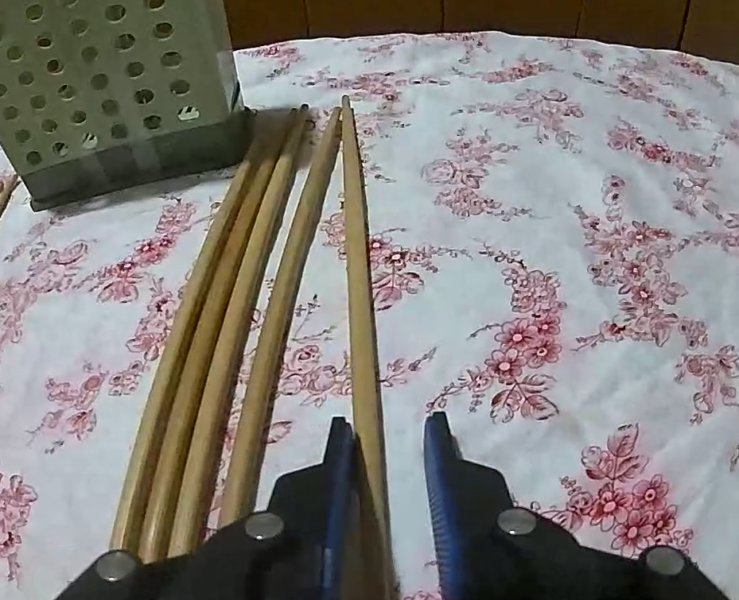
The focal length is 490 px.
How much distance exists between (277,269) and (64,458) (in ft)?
0.335

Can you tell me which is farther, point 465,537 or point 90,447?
point 90,447

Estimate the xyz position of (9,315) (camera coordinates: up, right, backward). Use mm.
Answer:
(-5, -161, -175)

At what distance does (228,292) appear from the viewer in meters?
0.169

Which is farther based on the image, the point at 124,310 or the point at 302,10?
the point at 302,10

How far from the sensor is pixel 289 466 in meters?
0.129

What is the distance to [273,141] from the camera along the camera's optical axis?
23.1 cm

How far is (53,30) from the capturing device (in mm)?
154

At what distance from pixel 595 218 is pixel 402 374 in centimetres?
10.9

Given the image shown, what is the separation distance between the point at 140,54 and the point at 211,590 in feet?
0.670

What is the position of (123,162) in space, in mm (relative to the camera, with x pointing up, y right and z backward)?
(69, -123, -216)

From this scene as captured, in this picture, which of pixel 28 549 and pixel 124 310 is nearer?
pixel 28 549

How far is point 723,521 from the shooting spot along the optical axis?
102 mm

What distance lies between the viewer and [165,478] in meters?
0.126

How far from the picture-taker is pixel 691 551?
99 mm

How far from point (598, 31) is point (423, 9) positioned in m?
0.549

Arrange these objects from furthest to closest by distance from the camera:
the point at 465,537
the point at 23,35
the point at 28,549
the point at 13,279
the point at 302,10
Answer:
the point at 302,10 > the point at 13,279 > the point at 23,35 > the point at 28,549 > the point at 465,537

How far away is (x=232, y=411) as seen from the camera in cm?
14.2

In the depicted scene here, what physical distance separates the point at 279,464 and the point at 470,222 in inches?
4.57

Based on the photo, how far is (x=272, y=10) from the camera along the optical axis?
46.75 inches

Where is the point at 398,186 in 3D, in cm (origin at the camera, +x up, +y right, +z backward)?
(4.9, 1.2, -20.6)

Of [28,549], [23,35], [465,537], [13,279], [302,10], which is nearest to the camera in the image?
[465,537]

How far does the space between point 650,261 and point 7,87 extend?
11.60 inches
